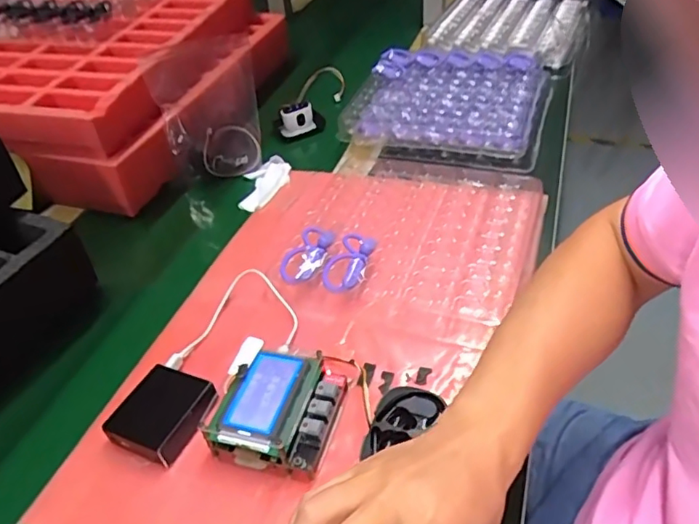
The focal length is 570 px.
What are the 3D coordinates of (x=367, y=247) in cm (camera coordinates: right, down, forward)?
(1.9, -1.5, 60.6)

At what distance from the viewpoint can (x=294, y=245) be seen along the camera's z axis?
62.4 centimetres

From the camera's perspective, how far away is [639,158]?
5.545 ft

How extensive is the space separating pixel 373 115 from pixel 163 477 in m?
0.555

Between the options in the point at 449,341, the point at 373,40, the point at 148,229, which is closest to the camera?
the point at 449,341

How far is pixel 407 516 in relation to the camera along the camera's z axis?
290 mm

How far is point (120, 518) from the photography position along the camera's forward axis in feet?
1.441

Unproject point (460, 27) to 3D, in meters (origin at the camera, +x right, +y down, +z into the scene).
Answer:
(0.197, -0.417, 1.013)

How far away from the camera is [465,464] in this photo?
32.6 centimetres

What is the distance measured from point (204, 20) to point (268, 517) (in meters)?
0.758

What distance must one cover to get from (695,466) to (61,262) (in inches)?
23.25

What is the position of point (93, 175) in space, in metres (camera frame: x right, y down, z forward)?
(-0.317, -0.107, 0.706)

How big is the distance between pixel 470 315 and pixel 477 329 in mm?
18

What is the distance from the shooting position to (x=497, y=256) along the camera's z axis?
610 millimetres

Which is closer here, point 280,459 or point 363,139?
point 280,459

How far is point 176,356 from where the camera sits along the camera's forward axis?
0.537 m

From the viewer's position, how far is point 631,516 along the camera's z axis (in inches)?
17.74

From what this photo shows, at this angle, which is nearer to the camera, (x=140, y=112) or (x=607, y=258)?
(x=607, y=258)

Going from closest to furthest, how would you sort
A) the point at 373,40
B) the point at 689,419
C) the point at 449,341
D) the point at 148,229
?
the point at 689,419
the point at 449,341
the point at 148,229
the point at 373,40

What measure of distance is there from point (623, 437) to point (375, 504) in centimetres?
40.3

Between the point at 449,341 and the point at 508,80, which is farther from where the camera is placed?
the point at 508,80

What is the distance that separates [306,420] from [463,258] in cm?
25.8

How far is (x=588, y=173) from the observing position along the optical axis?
67.19 inches
